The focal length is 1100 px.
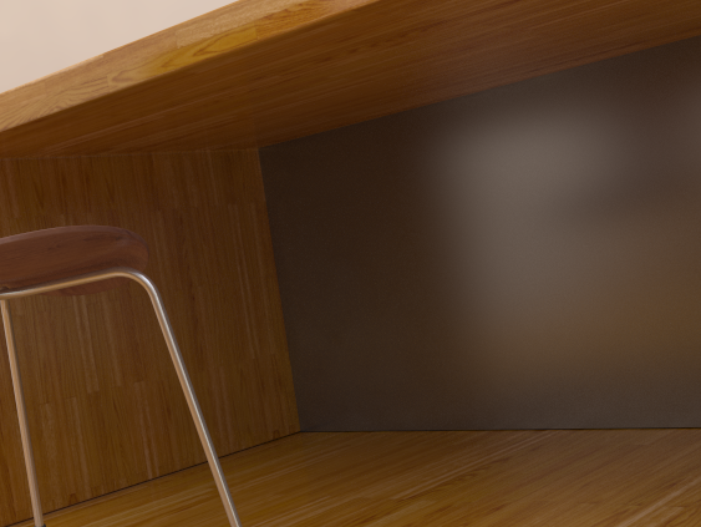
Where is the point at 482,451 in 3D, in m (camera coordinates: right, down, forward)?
(0.20, 0.29, 1.70)

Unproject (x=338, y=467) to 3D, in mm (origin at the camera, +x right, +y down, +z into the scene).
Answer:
(-20, 322, 1731)

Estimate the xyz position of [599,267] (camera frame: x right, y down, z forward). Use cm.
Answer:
(38, 1, 173)

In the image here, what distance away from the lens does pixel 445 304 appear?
6.27 ft

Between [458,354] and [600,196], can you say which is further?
[458,354]

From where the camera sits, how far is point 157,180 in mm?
1930

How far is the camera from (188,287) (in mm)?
1957

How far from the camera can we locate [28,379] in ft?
5.49

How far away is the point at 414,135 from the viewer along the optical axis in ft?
6.28

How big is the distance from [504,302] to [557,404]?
0.19m

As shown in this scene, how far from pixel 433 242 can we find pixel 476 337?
0.18 m

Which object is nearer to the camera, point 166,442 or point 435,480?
point 435,480

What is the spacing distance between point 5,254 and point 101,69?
32cm

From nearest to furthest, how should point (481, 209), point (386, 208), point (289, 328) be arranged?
point (481, 209) < point (386, 208) < point (289, 328)

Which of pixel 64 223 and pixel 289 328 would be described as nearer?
pixel 64 223

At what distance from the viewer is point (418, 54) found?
1.38 meters

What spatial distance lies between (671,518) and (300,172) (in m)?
1.08

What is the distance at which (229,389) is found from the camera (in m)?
2.01

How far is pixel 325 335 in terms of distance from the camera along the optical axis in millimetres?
2081

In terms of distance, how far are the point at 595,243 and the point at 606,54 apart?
0.93 ft

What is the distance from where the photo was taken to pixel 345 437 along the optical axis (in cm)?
201

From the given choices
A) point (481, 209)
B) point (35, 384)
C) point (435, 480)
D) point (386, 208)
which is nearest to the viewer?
point (435, 480)

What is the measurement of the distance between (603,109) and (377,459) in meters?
0.64
